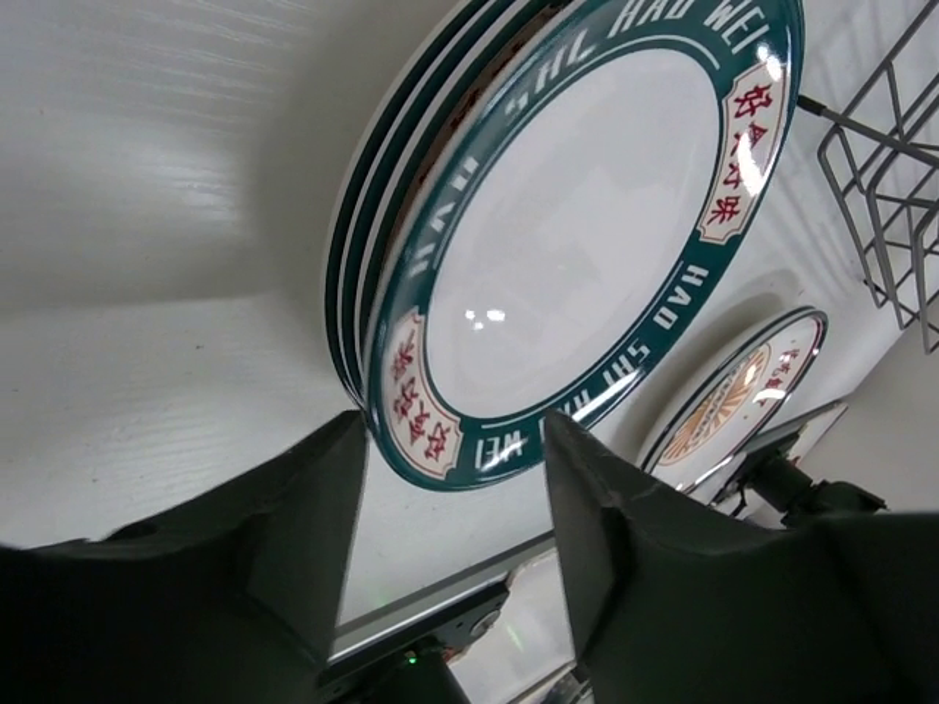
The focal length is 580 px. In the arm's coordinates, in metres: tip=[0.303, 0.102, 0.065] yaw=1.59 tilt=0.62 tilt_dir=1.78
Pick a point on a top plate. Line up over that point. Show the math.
Top plate: pixel (575, 226)
Where the gripper would land: (358, 315)
Gap right in the picture ~ 0.081 m
Gap up in the picture ~ 0.008 m
Picture right, in the arm's axes = (cos(yaw), sin(yaw)) = (cos(1.59), sin(1.59)) = (-0.019, 1.000)
Picture up, in the arm's axes = (-sin(yaw), cos(yaw)) = (-1.000, -0.019)
Move = gap right * picture right + gap up * picture up = 0.081 * (-0.019, 1.000) + 0.008 * (-1.000, -0.019) = (-0.010, 0.081) m
Target = tip + move = (0.303, 0.102) + (-0.010, 0.081) = (0.293, 0.183) m
Length of the move = sqrt((-0.010)**2 + 0.081**2) = 0.082 m
Lined up already (within 0.02 m)? 0.082 >= 0.02, so no
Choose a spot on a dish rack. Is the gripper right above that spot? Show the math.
Dish rack: pixel (882, 169)
Where the gripper would land: (358, 315)
Gap right in the picture ~ 0.371 m
Gap up in the picture ~ -0.059 m (as if seen from straight overhead; perspective puts the point's pixel above the landing spot)
Picture right, in the arm's axes = (cos(yaw), sin(yaw)) = (cos(1.59), sin(1.59)) = (-0.019, 1.000)
Picture up, in the arm's axes = (-sin(yaw), cos(yaw)) = (-1.000, -0.019)
Move = gap right * picture right + gap up * picture up = 0.371 * (-0.019, 1.000) + (-0.059) * (-1.000, -0.019) = (0.052, 0.372) m
Target = tip + move = (0.303, 0.102) + (0.052, 0.372) = (0.355, 0.474) m
Length of the move = sqrt(0.052**2 + 0.372**2) = 0.376 m
Lined up (within 0.02 m)? 0.376 >= 0.02, so no
